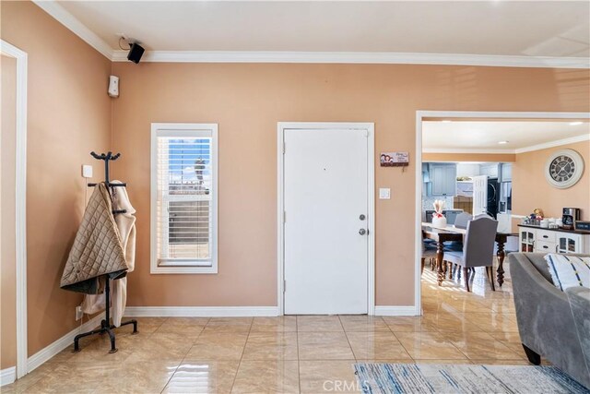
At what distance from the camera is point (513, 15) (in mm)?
2516

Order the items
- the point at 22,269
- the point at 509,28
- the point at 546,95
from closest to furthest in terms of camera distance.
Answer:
1. the point at 22,269
2. the point at 509,28
3. the point at 546,95

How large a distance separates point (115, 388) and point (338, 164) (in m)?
2.60

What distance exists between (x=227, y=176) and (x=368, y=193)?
1.50 m

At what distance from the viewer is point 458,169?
31.1 feet

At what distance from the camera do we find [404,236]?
10.7 ft

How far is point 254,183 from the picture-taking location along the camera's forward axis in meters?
3.23

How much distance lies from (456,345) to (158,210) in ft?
10.1

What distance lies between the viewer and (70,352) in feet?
8.18

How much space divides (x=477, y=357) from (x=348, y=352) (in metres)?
1.02

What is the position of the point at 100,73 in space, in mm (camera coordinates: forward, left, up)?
(3039, 1924, 1224)

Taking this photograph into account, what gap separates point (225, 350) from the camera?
2531 mm

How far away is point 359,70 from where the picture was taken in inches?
128

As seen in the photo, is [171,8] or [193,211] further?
[193,211]

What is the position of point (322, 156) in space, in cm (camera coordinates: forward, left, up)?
(322, -29, 43)

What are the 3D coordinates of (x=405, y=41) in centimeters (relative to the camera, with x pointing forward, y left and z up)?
(295, -106, 150)

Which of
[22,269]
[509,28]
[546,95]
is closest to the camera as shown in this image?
[22,269]

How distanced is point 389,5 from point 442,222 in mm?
3871

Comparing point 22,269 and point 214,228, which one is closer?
point 22,269

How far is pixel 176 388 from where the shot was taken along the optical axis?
6.70ft

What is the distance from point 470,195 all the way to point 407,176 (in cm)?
754

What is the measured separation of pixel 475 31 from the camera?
277 cm
